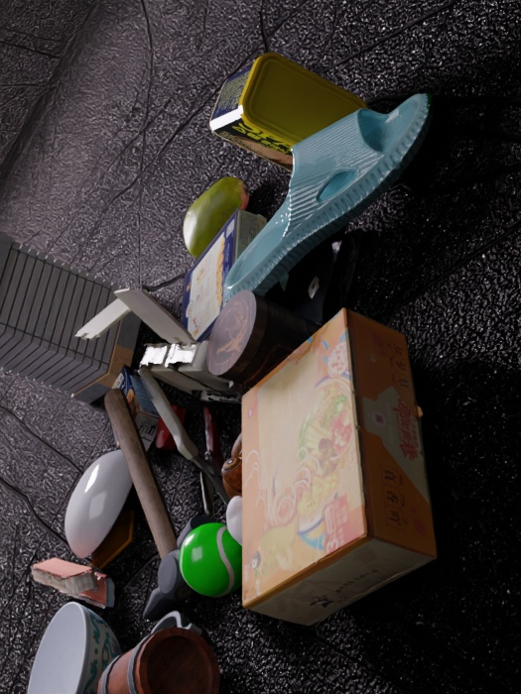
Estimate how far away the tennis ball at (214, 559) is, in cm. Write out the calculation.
Edge pixels: (211, 522), (211, 597)
Actual span across the view ≈ 6.8 cm
Apparent span = 597 - 522 = 75 px
Focal length ≈ 910 px
Depth = focal length × actual span / apparent span = 910 × 6.8 / 75 = 82.5 cm
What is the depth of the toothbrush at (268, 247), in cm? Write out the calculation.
Edge pixels: (281, 205), (282, 290)
Actual span across the view ≈ 9.4 cm
Apparent span = √((282 - 281)² + (290 - 205)²) = 85 px
Depth = focal length × actual span / apparent span = 910 × 9.4 / 85 = 100.6 cm
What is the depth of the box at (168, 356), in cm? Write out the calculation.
Edge pixels: (87, 321), (238, 400)
Actual span across the view ≈ 17.5 cm
Apparent span = √((238 - 87)² + (400 - 321)²) = 170 px
Depth = focal length × actual span / apparent span = 910 × 17.5 / 170 = 93.7 cm
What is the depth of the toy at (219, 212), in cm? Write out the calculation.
Edge pixels: (244, 182), (184, 244)
Actual span across the view ≈ 10.9 cm
Apparent span = √((244 - 184)² + (244 - 182)²) = 86 px
Depth = focal length × actual span / apparent span = 910 × 10.9 / 86 = 115.3 cm
